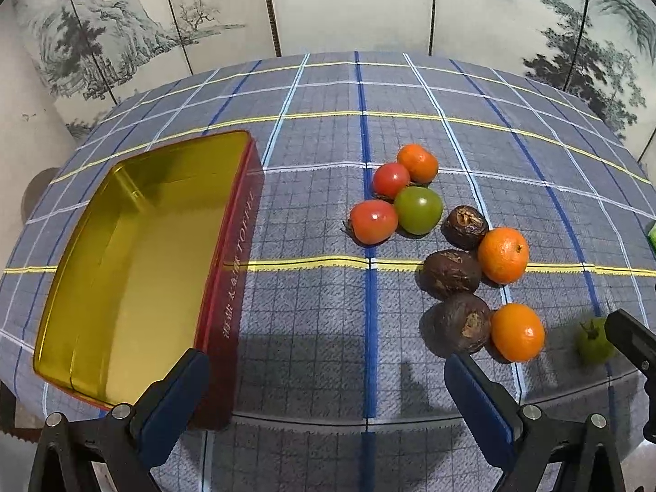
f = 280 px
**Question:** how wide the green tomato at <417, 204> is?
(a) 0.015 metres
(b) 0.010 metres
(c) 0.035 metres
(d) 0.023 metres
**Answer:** c

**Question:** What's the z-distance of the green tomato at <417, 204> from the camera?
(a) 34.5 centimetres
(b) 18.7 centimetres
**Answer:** b

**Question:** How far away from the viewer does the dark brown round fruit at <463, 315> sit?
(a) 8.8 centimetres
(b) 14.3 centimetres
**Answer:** b

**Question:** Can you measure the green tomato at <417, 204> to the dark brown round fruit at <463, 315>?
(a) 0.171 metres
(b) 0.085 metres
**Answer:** b

